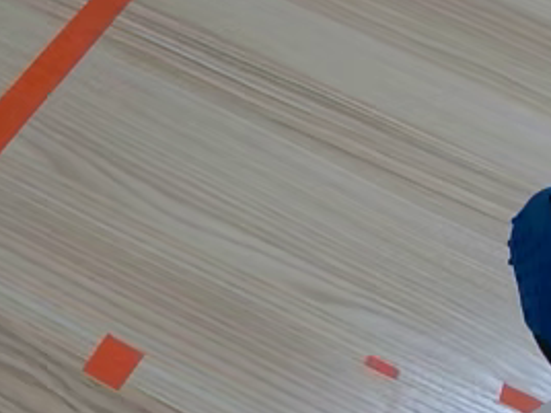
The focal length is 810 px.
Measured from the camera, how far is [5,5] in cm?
44.4

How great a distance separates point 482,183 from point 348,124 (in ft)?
0.255

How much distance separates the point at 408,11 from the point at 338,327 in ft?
0.699

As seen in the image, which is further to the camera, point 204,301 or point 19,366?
point 204,301

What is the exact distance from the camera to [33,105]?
413 millimetres

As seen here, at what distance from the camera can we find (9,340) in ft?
1.149

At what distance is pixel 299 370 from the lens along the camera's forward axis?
1.193 feet

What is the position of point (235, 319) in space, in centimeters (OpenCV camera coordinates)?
(-1.9, 5.2, 37.1)

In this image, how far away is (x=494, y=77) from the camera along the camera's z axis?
1.544 feet

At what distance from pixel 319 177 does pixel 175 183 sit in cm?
7.4

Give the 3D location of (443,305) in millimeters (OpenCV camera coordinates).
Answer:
(81, 47, 391)

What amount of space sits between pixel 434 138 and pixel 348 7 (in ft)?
0.333

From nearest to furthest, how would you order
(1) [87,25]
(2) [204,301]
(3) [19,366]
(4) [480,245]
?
(3) [19,366], (2) [204,301], (4) [480,245], (1) [87,25]

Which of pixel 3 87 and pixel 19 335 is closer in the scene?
pixel 19 335

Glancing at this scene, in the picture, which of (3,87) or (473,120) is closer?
(3,87)

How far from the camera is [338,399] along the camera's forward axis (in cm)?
36.0

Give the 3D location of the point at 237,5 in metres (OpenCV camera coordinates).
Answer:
(-0.022, -0.118, 0.470)

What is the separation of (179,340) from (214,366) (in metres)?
0.020

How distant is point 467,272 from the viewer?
403 millimetres

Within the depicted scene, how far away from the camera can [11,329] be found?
0.352 meters

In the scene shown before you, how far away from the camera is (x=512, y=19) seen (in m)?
0.498

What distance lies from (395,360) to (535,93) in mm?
193

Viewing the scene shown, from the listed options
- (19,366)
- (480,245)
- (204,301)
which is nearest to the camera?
(19,366)
